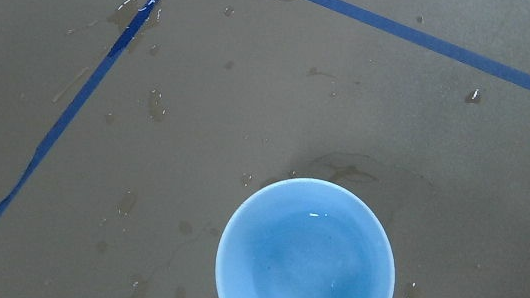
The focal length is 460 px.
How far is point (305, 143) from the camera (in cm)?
29.4
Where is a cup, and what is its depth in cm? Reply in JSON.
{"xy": [304, 266], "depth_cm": 25.0}
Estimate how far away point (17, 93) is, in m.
0.337
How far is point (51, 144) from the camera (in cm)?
31.6
